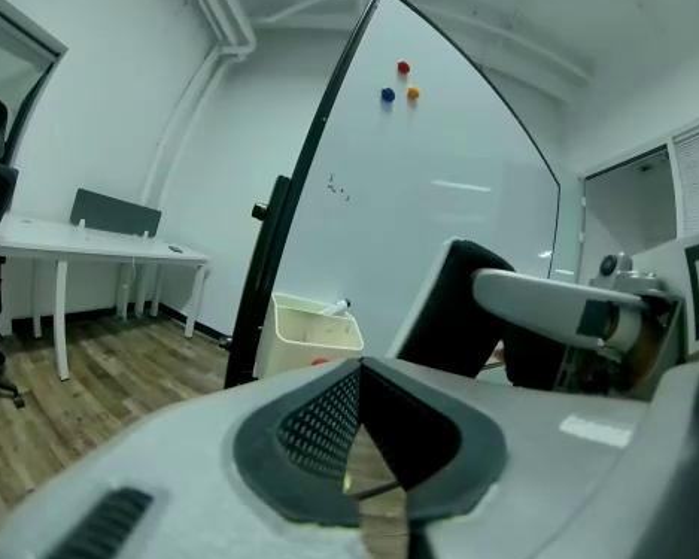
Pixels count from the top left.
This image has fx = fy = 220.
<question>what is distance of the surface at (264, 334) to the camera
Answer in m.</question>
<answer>It's roughly 0.31 meters from the lens.</answer>
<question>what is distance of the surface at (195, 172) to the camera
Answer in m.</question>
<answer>It's roughly 1.74 meters from the lens.</answer>
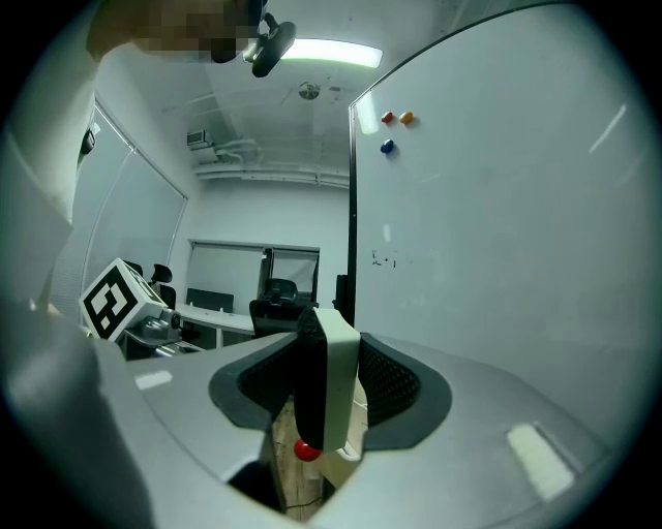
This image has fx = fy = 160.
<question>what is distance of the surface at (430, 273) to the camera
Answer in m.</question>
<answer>It's roughly 0.17 meters from the lens.</answer>
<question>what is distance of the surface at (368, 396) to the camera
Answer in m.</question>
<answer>It's roughly 0.08 meters from the lens.</answer>
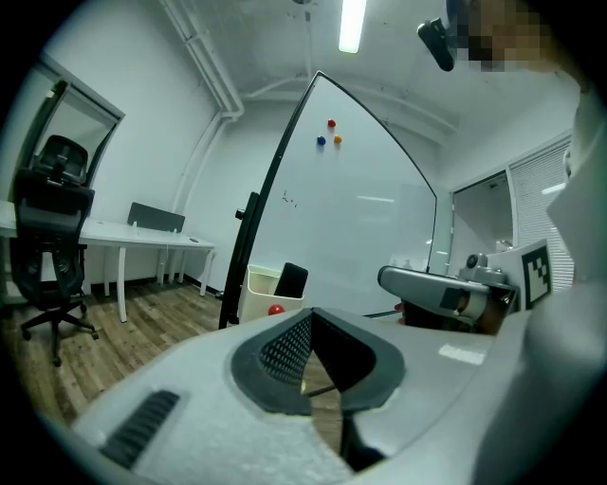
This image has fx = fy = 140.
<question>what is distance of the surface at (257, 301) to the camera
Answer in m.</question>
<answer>It's roughly 0.25 meters from the lens.</answer>
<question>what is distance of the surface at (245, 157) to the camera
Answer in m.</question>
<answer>It's roughly 1.86 meters from the lens.</answer>
